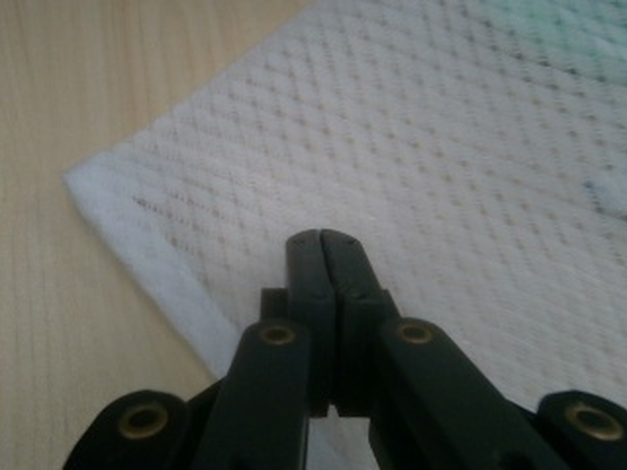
Query: Give me the range from the camera to the spot at pixel 392,126. A rough figure will do.
Result: about 5 in
Query: Find the distance between the spot at pixel 67,429 and the camera. A rough figure will do.
Result: about 4 in
Query: Estimate how far from the lens the spot at pixel 85,351 is. A rough figure will do.
Result: about 4 in
